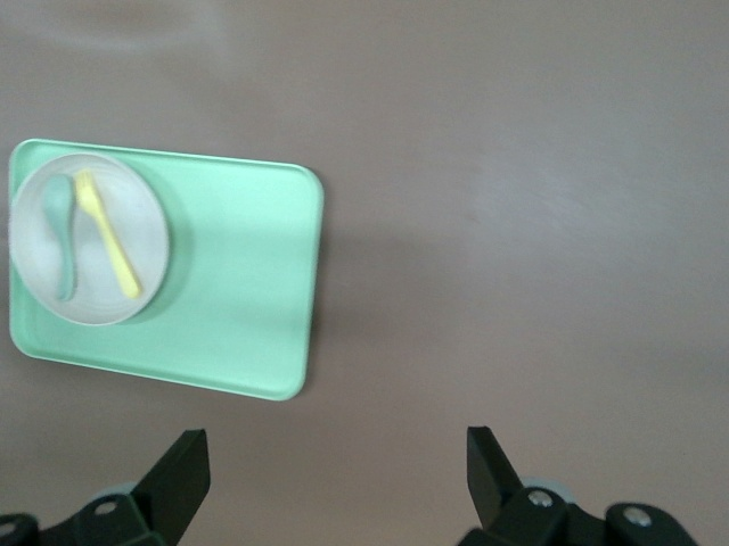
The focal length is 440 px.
Does the whole tray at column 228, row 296 lie closer than 65 centimetres to the tips of the claw?
yes
